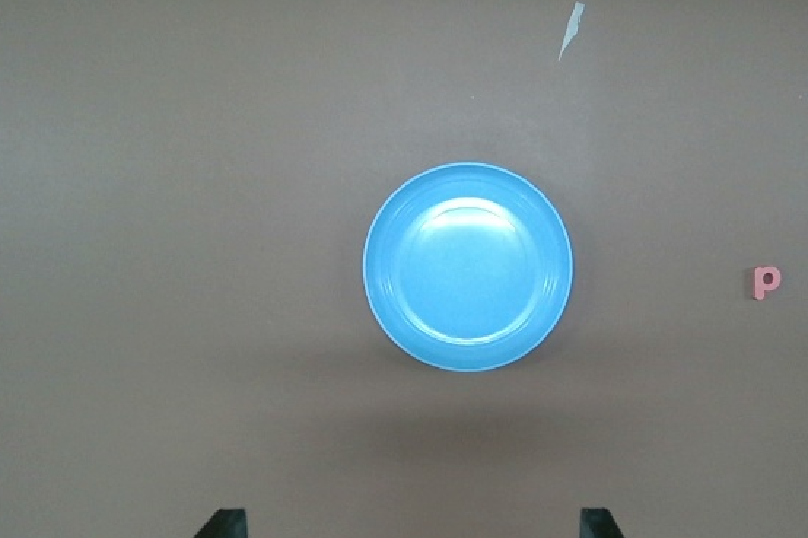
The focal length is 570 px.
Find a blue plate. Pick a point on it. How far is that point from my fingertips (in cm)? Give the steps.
Where the fingertips would meet: pixel (415, 521), depth ≈ 16.4 cm
Blue plate: pixel (467, 267), depth ≈ 54.8 cm
Ahead = object depth − fingertip depth = 54.8 − 16.4 = 38.4 cm
Right of the fingertips ≈ 2.6 cm
Down from the fingertips ≈ -10.2 cm
Total distance = √(ahead² + right² + down²) = √(38.4² + 2.6² + (-10.2)²) = 39.8 cm
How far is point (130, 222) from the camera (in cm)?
55.5
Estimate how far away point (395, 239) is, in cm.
54.0
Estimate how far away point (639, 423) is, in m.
0.57
